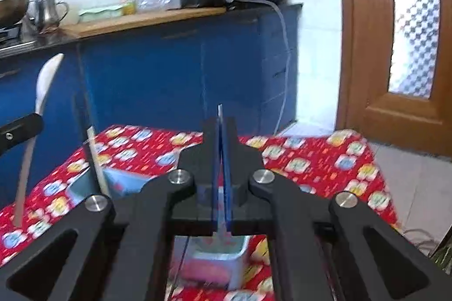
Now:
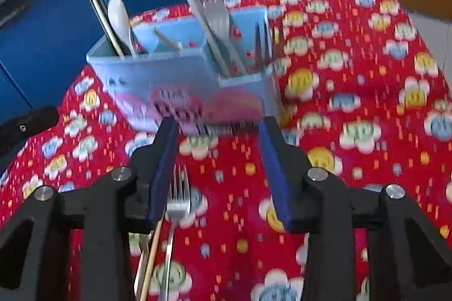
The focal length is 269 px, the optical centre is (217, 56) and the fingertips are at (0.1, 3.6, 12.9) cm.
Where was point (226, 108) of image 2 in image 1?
[194, 272]
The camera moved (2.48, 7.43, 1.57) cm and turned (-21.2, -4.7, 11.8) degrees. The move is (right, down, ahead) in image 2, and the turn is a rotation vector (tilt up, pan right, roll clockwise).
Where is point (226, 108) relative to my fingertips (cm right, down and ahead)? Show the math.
Same point in image 1: (194, 272)
Lens distortion: too large to triangulate
Depth by eye ~ 25.1 cm
Right of the camera ~ 0.9 cm
Down from the camera ~ 5.0 cm
Offset = (right, down, depth) - fingertips = (0.9, 5.0, 25.1) - (0.1, 3.6, 12.9) = (0.8, 1.4, 12.2) cm
Between the fingers? no
